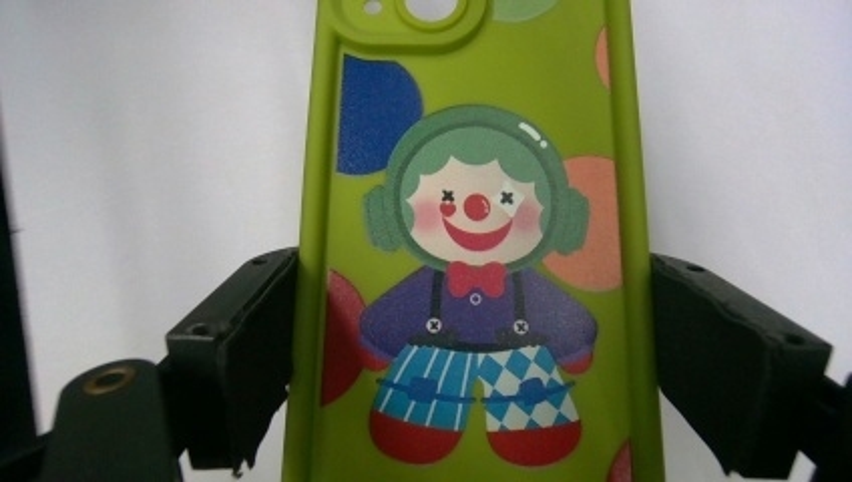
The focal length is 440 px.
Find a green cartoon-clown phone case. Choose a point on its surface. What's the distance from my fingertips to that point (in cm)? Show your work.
Where the fingertips would meet: at (460, 274), depth ≈ 11.2 cm
Green cartoon-clown phone case: at (475, 360), depth ≈ 7.6 cm
Forward = object depth - fingertip depth = 7.6 - 11.2 = -3.6 cm
Right of the fingertips ≈ 0.0 cm
Down from the fingertips ≈ 1.2 cm
Total distance = sqrt(forward^2 + right^2 + down^2) = sqrt((-3.6)^2 + 0.0^2 + 1.2^2) = 3.8 cm
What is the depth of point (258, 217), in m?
0.176
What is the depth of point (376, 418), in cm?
7.5
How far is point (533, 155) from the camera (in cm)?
8.4
